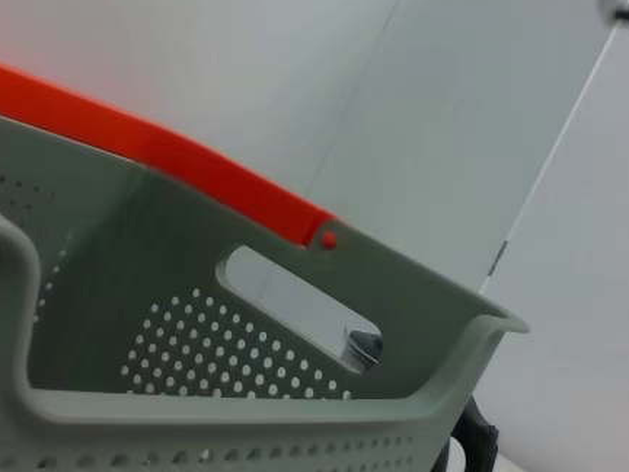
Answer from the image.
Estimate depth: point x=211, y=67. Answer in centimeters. 54.3 cm
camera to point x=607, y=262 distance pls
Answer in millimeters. 920 mm
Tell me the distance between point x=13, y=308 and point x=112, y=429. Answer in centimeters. 5.0 cm
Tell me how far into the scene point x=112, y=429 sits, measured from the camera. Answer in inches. 7.8 in
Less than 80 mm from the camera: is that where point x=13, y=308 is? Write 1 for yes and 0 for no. 0
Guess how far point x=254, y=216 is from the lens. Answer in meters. 0.482 m
